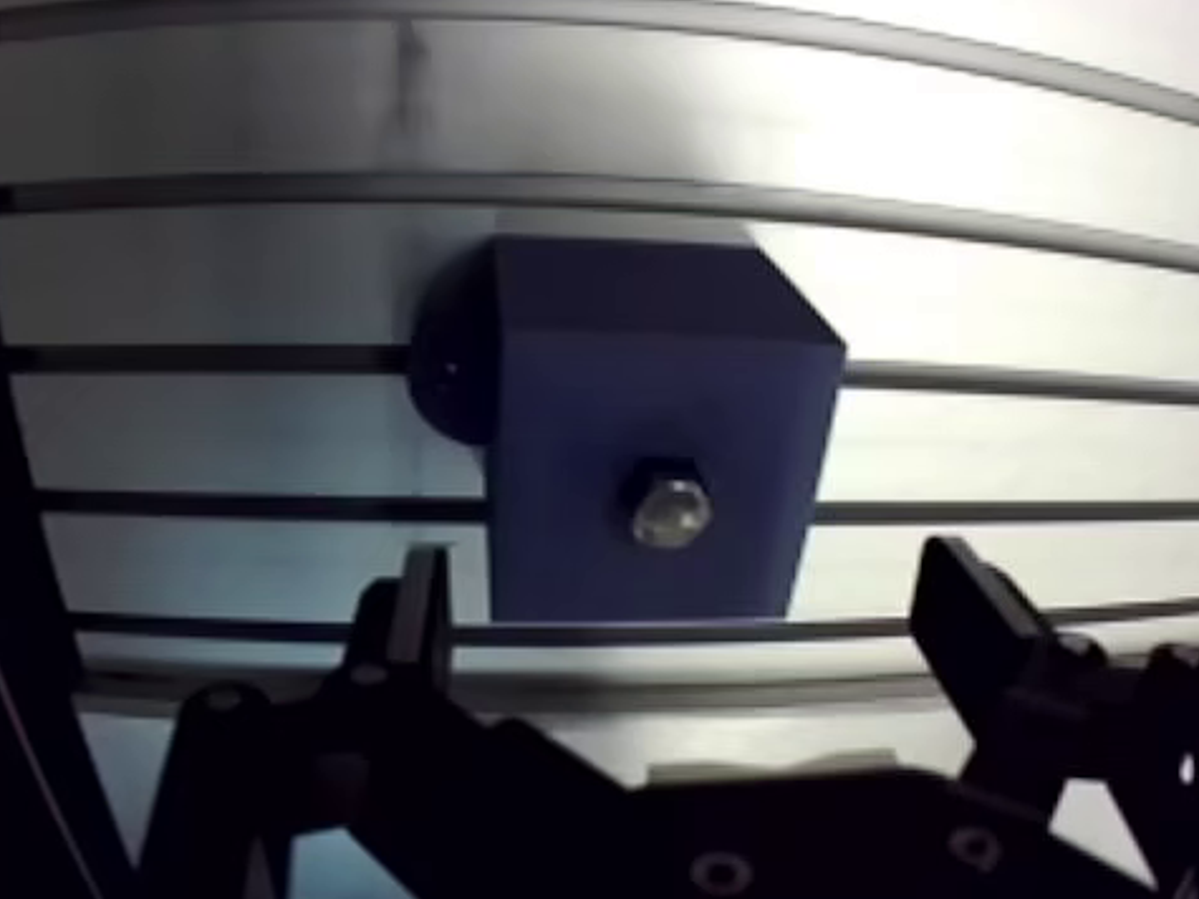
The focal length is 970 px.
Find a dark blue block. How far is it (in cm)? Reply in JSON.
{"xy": [672, 357], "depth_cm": 20.1}
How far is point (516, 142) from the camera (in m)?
0.245
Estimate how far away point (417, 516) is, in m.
0.302
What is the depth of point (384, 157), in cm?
24.4
